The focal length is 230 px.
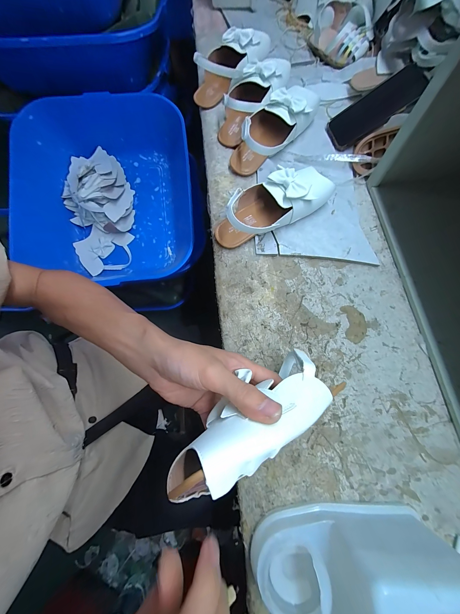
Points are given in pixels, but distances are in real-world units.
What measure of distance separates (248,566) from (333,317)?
340 mm

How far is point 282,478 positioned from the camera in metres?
0.301

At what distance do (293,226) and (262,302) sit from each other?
15.1cm

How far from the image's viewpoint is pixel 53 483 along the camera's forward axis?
28.7 cm

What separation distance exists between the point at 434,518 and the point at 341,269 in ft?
1.145

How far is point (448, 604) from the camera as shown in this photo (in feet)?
0.582

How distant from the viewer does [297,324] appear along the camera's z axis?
36.3 cm

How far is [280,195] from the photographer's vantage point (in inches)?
14.13

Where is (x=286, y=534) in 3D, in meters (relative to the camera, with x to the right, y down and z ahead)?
(0.063, 0.253, 0.253)

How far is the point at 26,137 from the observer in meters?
0.700

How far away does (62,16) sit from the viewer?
55.4 cm

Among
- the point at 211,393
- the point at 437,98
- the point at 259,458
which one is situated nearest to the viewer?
the point at 259,458

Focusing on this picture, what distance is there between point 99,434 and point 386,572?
0.400 m

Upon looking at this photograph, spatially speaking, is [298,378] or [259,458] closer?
[259,458]

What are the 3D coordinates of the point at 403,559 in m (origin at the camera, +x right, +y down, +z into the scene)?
(0.160, 0.233, 0.209)

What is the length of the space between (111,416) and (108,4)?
3.131 feet

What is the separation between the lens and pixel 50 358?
40.1cm

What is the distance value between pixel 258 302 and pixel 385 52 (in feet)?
1.808

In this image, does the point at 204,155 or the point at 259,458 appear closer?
the point at 259,458

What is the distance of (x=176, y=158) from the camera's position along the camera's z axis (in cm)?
81.5

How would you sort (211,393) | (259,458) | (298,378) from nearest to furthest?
(259,458)
(298,378)
(211,393)

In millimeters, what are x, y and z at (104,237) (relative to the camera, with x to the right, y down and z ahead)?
(-439, -242, 793)
